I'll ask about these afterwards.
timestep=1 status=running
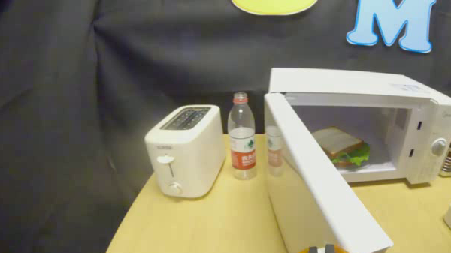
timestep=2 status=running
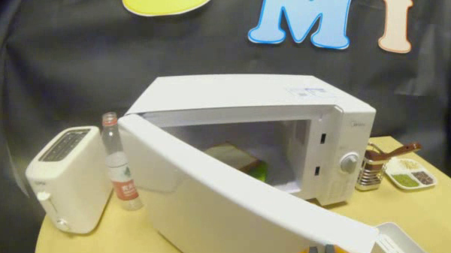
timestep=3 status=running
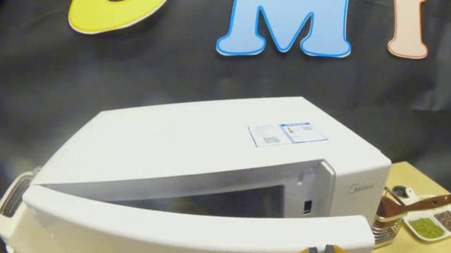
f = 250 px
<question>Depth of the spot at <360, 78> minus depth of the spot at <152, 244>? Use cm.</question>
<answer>45.1 cm</answer>
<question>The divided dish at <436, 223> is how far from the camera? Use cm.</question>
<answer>34.4 cm</answer>
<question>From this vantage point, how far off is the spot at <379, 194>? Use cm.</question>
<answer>23.0 cm</answer>
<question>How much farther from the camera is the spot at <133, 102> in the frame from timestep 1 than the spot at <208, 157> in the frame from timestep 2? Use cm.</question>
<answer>64.2 cm</answer>
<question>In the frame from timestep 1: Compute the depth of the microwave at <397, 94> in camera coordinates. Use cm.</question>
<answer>40.0 cm</answer>
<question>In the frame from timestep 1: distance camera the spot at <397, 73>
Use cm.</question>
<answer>70.7 cm</answer>
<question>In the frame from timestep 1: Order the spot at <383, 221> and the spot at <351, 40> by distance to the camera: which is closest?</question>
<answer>the spot at <383, 221></answer>
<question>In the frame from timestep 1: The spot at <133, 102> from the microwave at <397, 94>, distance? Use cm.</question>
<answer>83.4 cm</answer>
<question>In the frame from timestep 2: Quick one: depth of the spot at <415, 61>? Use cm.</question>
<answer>73.8 cm</answer>
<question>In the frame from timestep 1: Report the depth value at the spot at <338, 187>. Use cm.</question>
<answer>16.5 cm</answer>
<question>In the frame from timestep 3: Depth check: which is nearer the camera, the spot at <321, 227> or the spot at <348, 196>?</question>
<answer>the spot at <321, 227></answer>
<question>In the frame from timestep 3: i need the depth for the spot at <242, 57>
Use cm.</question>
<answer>57.4 cm</answer>
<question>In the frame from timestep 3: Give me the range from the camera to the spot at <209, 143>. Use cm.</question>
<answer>27.9 cm</answer>
